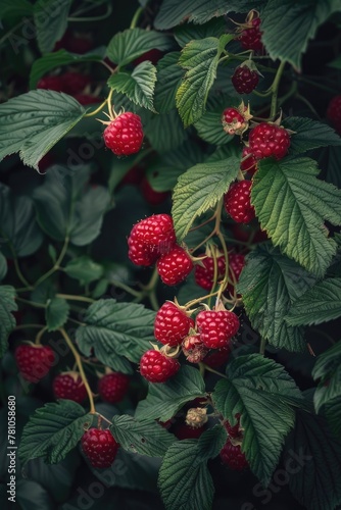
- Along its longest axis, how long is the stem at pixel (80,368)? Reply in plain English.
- Around 0.046 m, longest side.
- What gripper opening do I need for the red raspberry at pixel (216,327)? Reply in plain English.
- Best guess: 0.017 m.
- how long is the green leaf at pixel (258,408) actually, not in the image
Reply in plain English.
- close to 0.055 m
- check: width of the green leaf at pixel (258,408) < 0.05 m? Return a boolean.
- True
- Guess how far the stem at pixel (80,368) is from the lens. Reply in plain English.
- Its depth is about 0.529 m.
